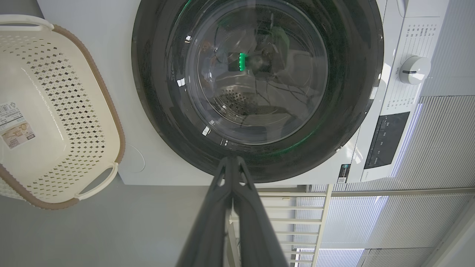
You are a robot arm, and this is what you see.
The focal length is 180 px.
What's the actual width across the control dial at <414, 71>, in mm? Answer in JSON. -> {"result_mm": 52}
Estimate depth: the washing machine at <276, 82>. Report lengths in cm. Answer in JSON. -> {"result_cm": 39.8}
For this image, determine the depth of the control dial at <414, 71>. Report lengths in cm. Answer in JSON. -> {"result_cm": 32.2}
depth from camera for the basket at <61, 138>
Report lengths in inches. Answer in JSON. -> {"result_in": 15.6}
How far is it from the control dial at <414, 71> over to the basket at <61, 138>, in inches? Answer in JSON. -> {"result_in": 29.3}
